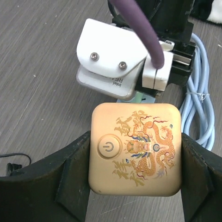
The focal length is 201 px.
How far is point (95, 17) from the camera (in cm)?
33.5
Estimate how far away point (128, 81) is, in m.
0.13
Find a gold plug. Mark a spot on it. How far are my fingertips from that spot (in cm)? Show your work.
Where the fingertips would meet: pixel (135, 136), depth ≈ 14.9 cm
Gold plug: pixel (135, 149), depth ≈ 11.6 cm
Forward = object depth - fingertip depth = 11.6 - 14.9 = -3.3 cm
Right of the fingertips ≈ 0.1 cm
Down from the fingertips ≈ 0.3 cm
Straight-line distance = sqrt(forward^2 + right^2 + down^2) = sqrt((-3.3)^2 + 0.1^2 + 0.3^2) = 3.3 cm
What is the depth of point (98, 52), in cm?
12.9
